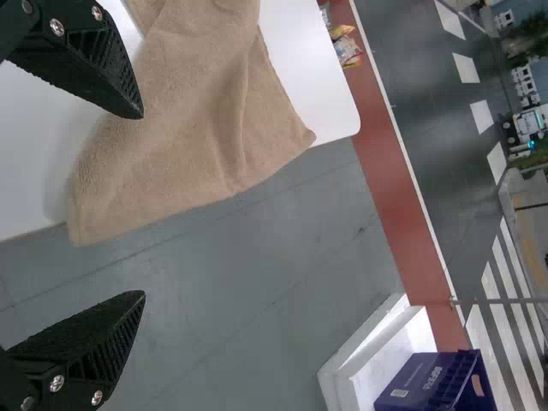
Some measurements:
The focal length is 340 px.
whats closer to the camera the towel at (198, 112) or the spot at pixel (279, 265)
the towel at (198, 112)

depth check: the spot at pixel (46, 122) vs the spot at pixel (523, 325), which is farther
the spot at pixel (523, 325)

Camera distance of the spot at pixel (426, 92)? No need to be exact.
4.0 m

